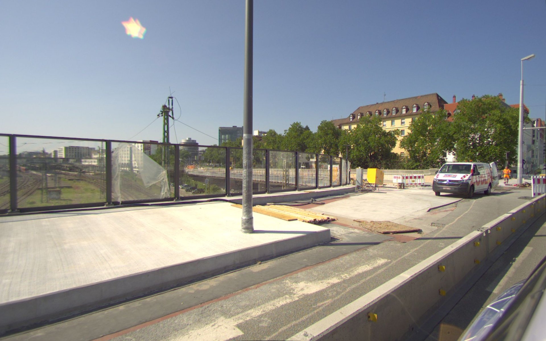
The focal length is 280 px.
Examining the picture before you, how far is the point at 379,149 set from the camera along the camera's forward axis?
76.8 m

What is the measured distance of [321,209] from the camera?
390 inches

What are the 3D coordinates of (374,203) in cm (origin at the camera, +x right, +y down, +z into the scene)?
(438, 145, 1176)

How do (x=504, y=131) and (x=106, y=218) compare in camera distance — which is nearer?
(x=106, y=218)

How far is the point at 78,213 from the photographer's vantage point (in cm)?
689

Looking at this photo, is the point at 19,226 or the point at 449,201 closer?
the point at 19,226

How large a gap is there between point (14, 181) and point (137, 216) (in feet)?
9.96

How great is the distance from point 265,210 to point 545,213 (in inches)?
351

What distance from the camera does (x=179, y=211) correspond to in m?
7.31

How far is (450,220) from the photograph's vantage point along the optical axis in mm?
7971

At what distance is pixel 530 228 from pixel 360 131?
73491mm

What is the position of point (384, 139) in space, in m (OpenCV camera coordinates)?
(30.83, -7.03, 75.82)

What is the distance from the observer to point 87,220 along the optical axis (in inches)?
240

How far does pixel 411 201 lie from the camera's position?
13054mm

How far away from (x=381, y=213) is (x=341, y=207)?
145 centimetres

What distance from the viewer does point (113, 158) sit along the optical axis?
805 centimetres

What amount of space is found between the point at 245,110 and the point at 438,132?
6844 cm

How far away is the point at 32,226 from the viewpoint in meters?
5.56

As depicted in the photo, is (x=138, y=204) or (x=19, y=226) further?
(x=138, y=204)

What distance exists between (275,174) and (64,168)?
4465cm

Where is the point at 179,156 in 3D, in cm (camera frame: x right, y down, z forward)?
(-297, -35, 931)

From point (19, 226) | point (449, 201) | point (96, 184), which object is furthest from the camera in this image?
point (449, 201)

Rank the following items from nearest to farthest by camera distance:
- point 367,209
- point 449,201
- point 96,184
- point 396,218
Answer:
point 96,184 → point 396,218 → point 367,209 → point 449,201
